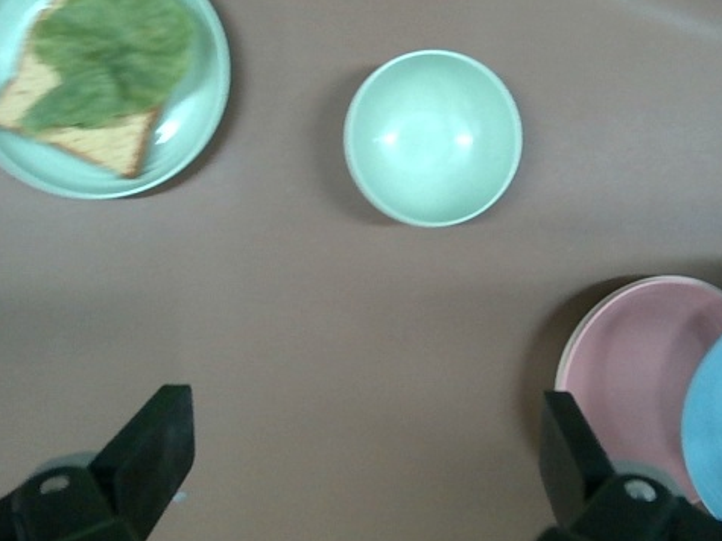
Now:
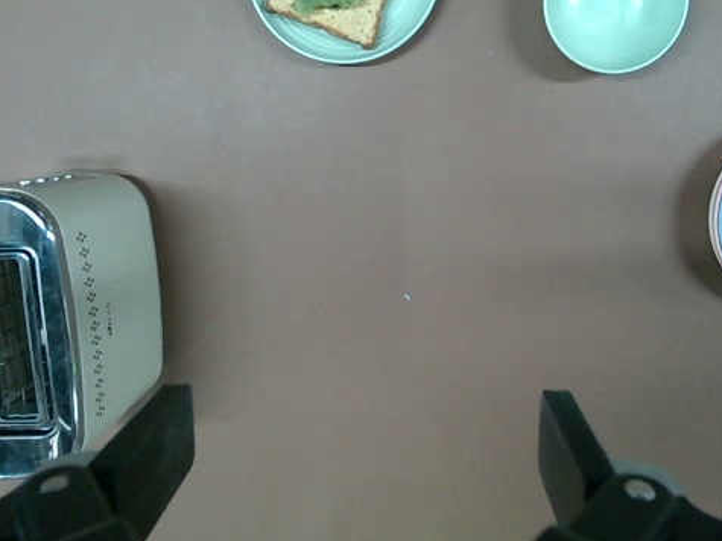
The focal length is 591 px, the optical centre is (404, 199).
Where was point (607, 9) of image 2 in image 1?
[431, 143]
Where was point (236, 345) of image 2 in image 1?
out of view
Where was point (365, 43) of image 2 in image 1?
[124, 172]
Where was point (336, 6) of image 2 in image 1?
[82, 126]
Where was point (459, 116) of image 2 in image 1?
[250, 266]
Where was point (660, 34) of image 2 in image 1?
[491, 177]
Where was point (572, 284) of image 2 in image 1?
[392, 478]
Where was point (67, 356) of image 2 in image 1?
out of view
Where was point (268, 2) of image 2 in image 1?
out of view
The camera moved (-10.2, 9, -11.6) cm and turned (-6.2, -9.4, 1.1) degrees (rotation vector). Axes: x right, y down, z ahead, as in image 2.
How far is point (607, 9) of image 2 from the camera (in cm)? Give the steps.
Match in image 1: (431, 143)
Lens distortion: small
With the camera's turn undone = (431, 143) rotated by (6.2, 9.4, -1.1) degrees = (529, 74)
Parallax in x = 529 - 607 = -78 px
Pixels from centre = 529 - 404 = 125 px
Depth = (focal length · move right - pixels from centre · move ahead) / parallax = (591 · (-10.2) - 125 · (-11.6)) / (-78) = (-6028.2 - (-1450)) / (-78) = -4578.2 / (-78) = 58.7 cm
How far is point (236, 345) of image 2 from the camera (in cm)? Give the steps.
Match in image 1: out of view, so can't triangulate
Estimated depth ≈ 65.9 cm
